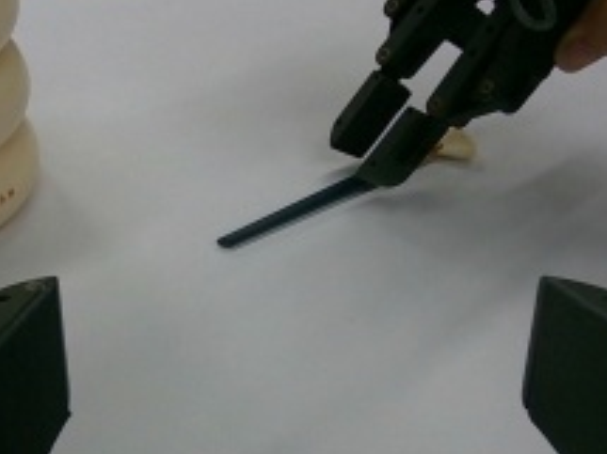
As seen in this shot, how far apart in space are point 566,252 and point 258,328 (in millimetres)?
158

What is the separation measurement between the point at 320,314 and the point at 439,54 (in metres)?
0.264

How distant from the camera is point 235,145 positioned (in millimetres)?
314

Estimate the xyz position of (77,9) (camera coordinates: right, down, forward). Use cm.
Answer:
(-15.0, -14.4, 40.4)

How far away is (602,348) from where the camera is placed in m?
0.085

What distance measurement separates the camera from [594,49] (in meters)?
0.238

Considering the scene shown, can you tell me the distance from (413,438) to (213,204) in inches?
5.21

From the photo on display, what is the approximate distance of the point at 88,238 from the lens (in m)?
0.243

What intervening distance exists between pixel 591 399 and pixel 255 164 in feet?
0.763

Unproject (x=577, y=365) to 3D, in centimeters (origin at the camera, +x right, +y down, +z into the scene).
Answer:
(3.9, 2.0, 9.0)

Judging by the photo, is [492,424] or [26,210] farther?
[26,210]

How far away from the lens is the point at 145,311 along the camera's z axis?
0.719ft

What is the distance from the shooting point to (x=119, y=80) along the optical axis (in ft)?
1.121

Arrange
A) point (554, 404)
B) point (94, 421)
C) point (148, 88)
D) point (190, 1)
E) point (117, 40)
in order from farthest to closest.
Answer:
point (190, 1)
point (117, 40)
point (148, 88)
point (94, 421)
point (554, 404)

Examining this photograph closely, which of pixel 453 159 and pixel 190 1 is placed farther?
pixel 190 1

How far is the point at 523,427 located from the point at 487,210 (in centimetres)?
12.5

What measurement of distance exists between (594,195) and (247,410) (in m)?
0.235

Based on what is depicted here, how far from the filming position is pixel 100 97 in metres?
0.325

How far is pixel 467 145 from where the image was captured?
1.117 ft

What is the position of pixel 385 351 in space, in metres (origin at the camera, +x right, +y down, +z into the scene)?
(0.030, 0.046, 0.228)

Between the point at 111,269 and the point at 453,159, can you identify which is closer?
the point at 111,269

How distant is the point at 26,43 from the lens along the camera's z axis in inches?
14.02

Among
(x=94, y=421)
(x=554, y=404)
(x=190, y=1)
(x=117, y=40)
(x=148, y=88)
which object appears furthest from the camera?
(x=190, y=1)
